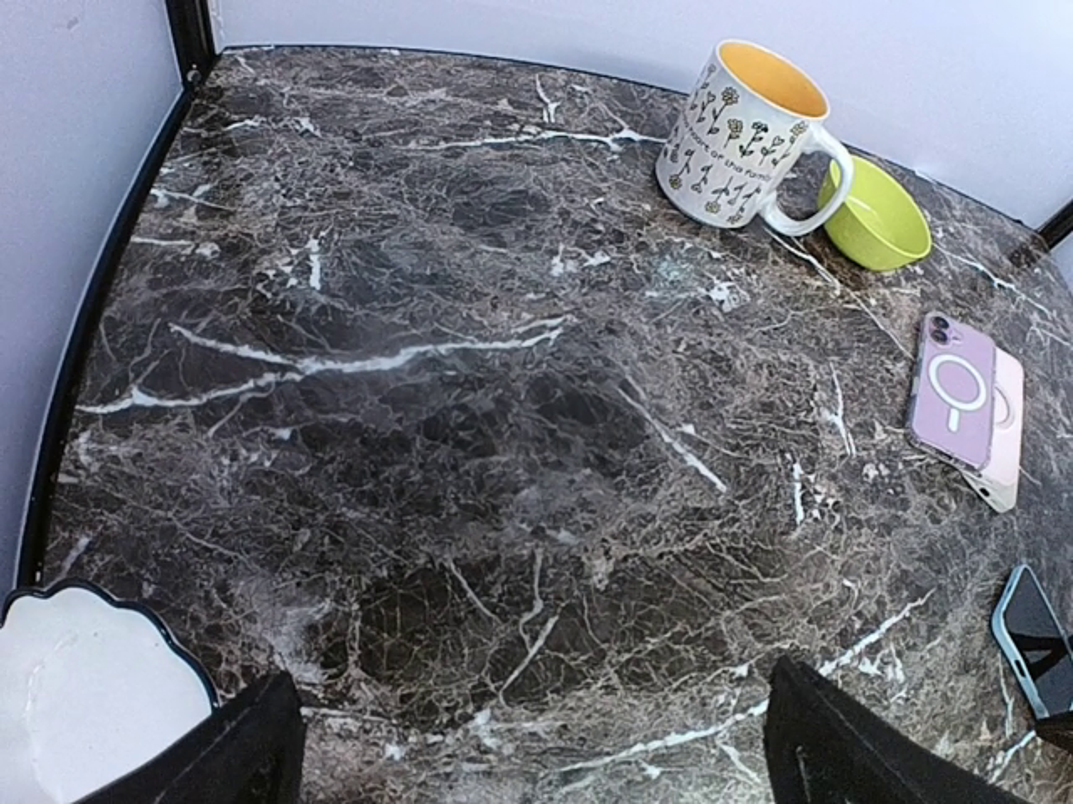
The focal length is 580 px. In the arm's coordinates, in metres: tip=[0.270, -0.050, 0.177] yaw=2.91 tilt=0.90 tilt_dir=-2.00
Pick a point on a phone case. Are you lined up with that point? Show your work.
Phone case: at (996, 481)
Where the gripper would land if lowered vertically: (447, 684)
Error right in the image ≈ 0.393 m
Error up in the image ≈ 0.097 m
Image right, in the arm's axes = (cos(yaw), sin(yaw)) = (cos(2.91), sin(2.91)) = (-0.973, 0.230)
Image up, in the arm's axes = (-sin(yaw), cos(yaw)) = (-0.230, -0.973)
Move = error right × image right + error up × image up = 0.393 × (-0.973, 0.230) + 0.097 × (-0.230, -0.973) = (-0.405, -0.004) m
New position = tip + move = (0.270, -0.050) + (-0.405, -0.004) = (-0.135, -0.054) m
Distance to move = √((-0.405)² + (-0.004)²) = 0.405 m
Lined up (within 0.02 m)? 0.405 ≥ 0.02, so no
